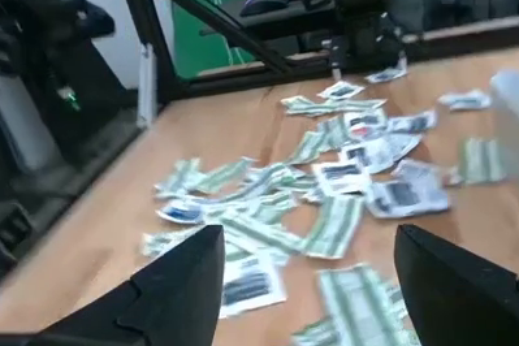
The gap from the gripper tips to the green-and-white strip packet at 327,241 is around 9.2 inches.
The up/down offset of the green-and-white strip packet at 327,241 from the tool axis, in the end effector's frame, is 4.6 inches down.
